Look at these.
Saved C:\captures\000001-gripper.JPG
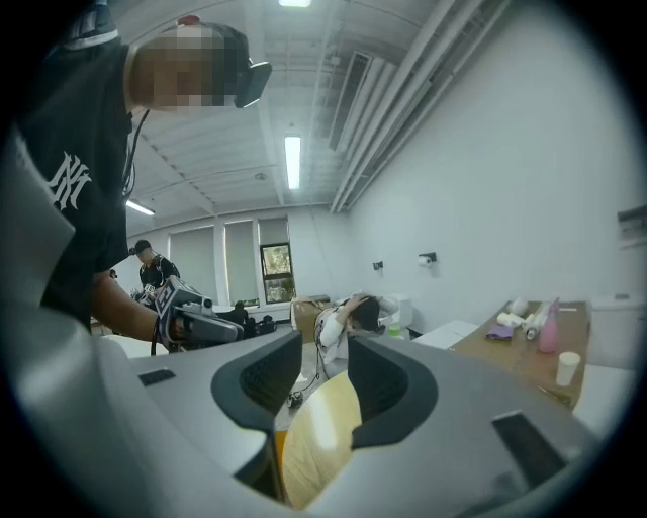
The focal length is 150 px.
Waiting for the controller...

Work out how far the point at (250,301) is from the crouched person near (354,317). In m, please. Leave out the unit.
3.05
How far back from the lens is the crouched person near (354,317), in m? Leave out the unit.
0.95
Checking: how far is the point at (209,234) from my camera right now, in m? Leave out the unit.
3.18
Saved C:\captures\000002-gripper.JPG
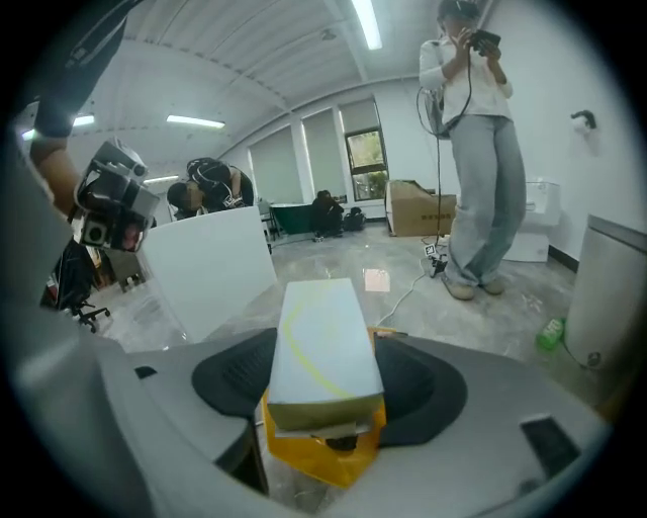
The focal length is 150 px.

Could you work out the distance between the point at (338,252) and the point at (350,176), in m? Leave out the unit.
2.04
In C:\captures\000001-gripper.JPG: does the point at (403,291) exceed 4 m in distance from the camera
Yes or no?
No
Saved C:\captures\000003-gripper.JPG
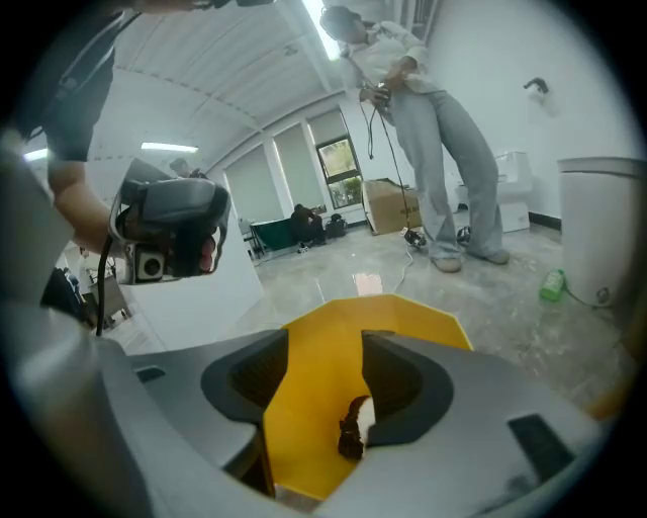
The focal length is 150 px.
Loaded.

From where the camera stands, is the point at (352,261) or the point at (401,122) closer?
point at (401,122)
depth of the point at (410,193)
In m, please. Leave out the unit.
1.49
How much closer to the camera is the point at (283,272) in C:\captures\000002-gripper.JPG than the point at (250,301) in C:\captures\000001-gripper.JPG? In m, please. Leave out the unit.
1.90
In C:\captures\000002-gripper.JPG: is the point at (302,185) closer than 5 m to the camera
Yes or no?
Yes
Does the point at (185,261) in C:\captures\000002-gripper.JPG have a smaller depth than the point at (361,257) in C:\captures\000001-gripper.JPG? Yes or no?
Yes
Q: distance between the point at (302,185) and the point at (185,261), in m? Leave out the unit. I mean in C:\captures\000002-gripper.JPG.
3.10
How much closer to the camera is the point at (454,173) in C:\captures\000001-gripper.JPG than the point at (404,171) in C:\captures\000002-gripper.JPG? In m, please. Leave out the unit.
1.32
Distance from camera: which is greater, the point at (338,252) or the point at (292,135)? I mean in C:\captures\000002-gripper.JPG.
point at (292,135)
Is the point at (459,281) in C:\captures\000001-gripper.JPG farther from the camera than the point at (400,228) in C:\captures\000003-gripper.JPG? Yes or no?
No
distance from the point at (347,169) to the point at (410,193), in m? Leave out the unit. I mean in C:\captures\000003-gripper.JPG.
1.73
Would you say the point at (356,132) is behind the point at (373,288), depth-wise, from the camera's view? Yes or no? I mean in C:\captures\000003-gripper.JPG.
Yes
